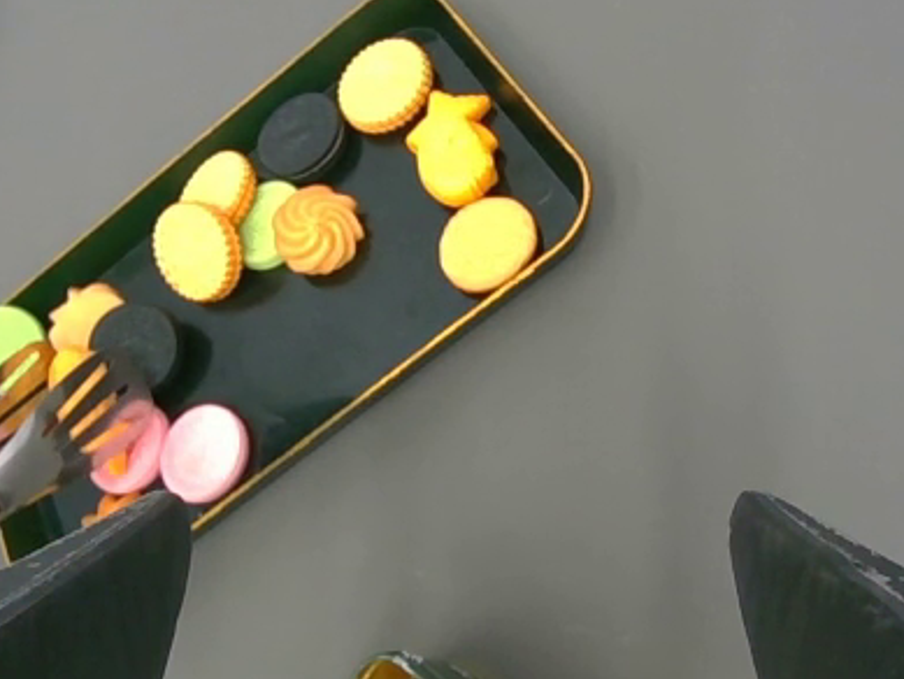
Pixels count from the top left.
(1) What gripper opening do I need for the dark round cookie seen at 303,138? Reply in plain English.
Solution: In reality, the dark round cookie seen at 303,138 is 1.8 in wide.
(2) Estimate how far from the lens the tray seen at 291,352 is. Reply in plain English.
Solution: The camera sees the tray seen at 291,352 at a depth of 16.4 in.
(3) what is distance between the tray seen at 291,352 and the dark round cookie seen at 303,138
Reply in plain English.
Solution: Measured point to point, the tray seen at 291,352 and the dark round cookie seen at 303,138 are 4.2 in apart.
